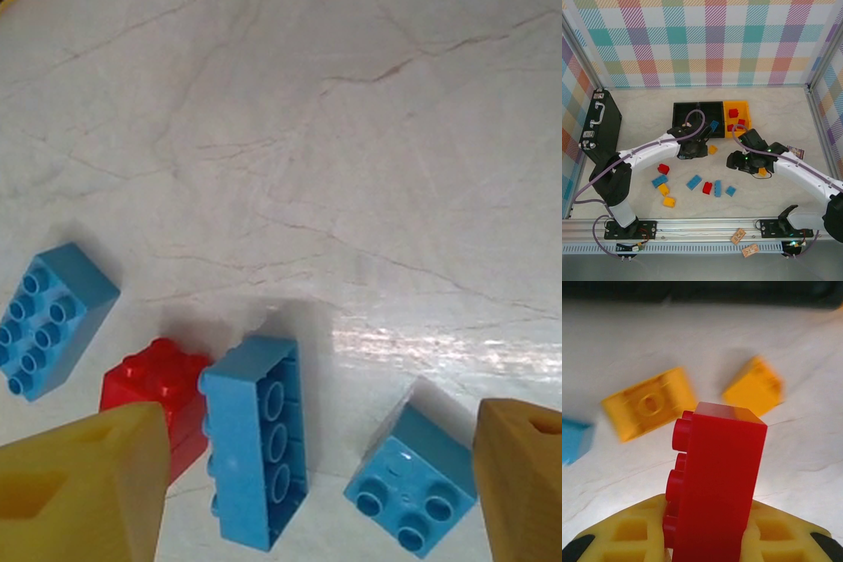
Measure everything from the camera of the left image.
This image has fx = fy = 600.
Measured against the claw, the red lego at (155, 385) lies left.
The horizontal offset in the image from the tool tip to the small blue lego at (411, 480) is 1 inch to the right.
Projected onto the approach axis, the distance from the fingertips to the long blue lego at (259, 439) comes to 3 inches.
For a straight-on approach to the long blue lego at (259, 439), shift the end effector 1 inch to the left and 3 inches down.
